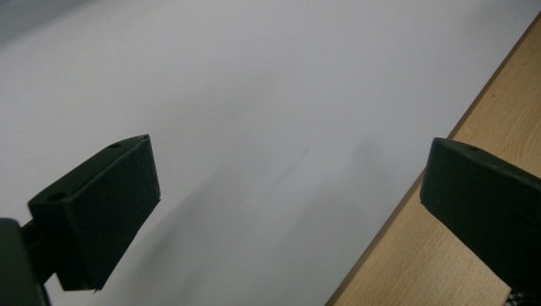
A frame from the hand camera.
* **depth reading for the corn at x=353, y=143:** No corn visible.
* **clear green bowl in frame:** False.
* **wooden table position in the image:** x=448, y=244
